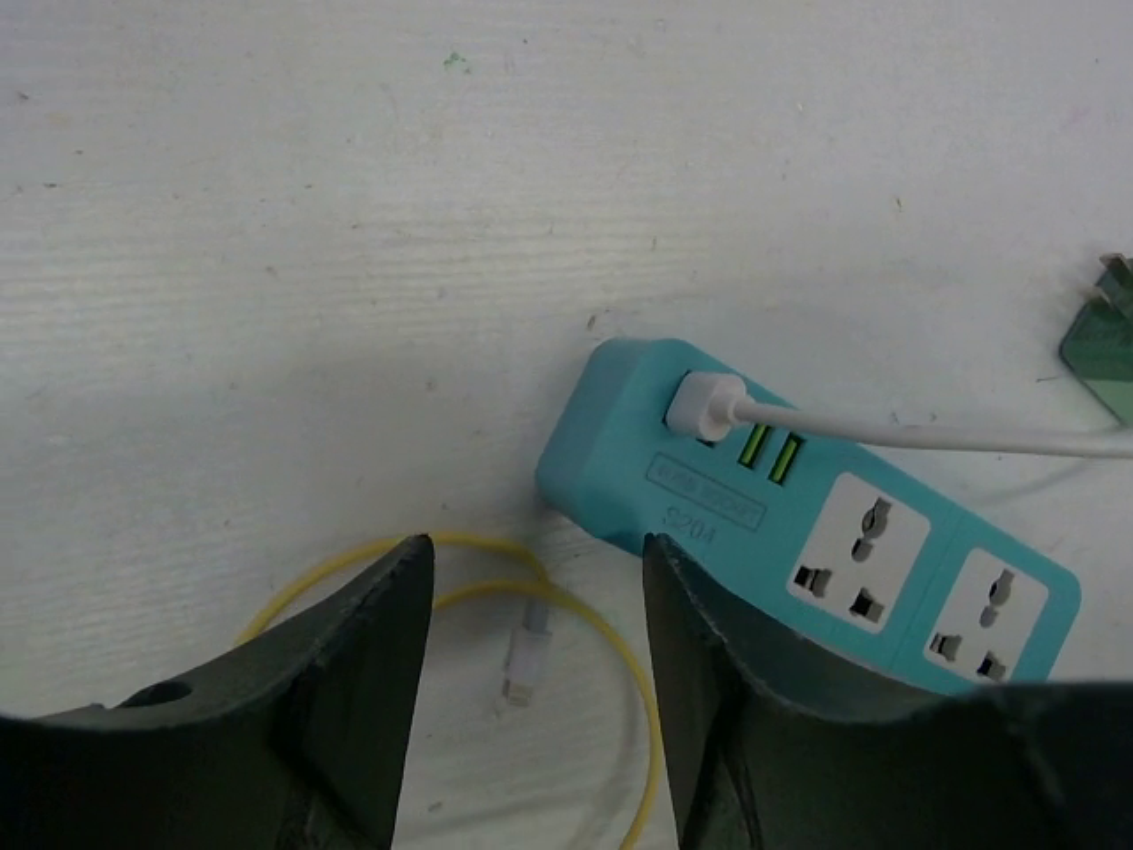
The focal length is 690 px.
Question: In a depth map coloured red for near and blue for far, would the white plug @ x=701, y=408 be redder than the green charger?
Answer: yes

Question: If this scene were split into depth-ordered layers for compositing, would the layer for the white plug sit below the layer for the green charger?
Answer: no

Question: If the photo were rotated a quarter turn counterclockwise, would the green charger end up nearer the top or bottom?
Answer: top

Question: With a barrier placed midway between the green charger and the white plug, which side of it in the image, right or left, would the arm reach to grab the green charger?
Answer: right

